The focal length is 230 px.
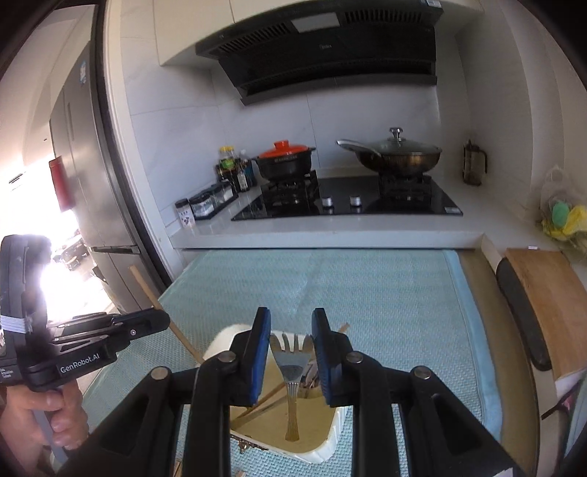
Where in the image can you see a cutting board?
(550, 294)

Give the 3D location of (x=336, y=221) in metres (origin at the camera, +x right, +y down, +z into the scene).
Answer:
(0.128, -0.087, 0.605)

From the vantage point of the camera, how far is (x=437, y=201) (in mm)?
601

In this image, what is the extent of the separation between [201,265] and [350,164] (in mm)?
804

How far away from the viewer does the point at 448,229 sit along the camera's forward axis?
1.531ft

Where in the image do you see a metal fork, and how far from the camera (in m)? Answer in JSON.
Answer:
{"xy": [292, 363], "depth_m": 0.112}

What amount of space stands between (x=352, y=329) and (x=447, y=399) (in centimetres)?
34.3

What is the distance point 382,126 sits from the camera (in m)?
0.842

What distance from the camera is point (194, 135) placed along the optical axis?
0.867 m

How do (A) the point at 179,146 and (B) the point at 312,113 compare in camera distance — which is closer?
(A) the point at 179,146

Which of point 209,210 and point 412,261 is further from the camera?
point 209,210

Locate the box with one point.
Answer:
[330,446]

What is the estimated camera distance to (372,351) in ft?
1.064

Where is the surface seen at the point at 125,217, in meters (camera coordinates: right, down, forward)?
(-0.653, -0.144, 0.712)

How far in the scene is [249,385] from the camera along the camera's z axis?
67 millimetres

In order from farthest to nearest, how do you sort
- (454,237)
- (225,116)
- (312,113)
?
1. (225,116)
2. (312,113)
3. (454,237)

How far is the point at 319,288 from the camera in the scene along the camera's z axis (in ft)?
1.588

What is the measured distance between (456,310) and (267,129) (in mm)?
1078

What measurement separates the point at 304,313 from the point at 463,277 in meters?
0.368

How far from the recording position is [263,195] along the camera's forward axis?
84.1 cm
